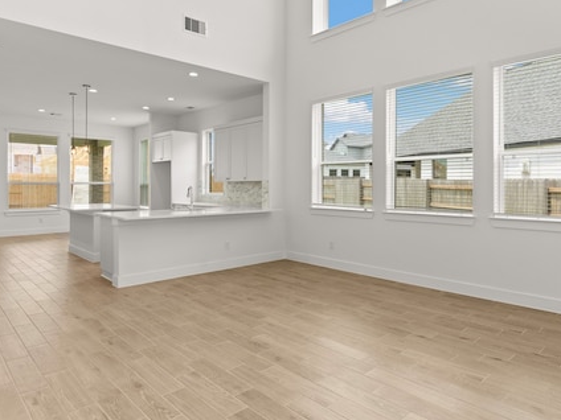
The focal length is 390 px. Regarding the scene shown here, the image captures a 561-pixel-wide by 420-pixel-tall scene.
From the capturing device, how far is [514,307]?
3.82 m

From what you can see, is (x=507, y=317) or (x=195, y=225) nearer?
(x=507, y=317)

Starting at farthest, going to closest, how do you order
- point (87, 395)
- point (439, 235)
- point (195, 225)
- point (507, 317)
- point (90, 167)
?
point (90, 167) → point (195, 225) → point (439, 235) → point (507, 317) → point (87, 395)

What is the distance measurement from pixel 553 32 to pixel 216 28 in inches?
156

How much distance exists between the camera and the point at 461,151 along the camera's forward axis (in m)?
4.31

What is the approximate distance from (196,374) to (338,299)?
2.02 meters

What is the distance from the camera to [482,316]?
140 inches

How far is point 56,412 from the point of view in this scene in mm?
2080

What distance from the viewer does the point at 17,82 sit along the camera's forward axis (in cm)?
601

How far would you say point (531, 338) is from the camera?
3.05 meters

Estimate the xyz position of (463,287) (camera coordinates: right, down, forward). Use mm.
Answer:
(2024, 848, 4251)

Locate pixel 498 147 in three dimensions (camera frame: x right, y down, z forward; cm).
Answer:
(230, -67, 401)

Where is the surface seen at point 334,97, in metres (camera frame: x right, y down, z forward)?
(0.78, -1.65, 5.54)

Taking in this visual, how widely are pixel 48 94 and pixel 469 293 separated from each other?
7.28 m

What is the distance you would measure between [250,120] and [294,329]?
437cm

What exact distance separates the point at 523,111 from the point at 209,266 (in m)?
4.20

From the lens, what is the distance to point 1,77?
573 centimetres

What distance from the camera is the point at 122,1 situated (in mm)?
4356

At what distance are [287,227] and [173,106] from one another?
11.8 ft

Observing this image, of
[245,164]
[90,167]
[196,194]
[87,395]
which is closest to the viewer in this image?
[87,395]

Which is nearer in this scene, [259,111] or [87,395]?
[87,395]

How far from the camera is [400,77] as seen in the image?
474 centimetres

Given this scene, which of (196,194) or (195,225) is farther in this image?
(196,194)
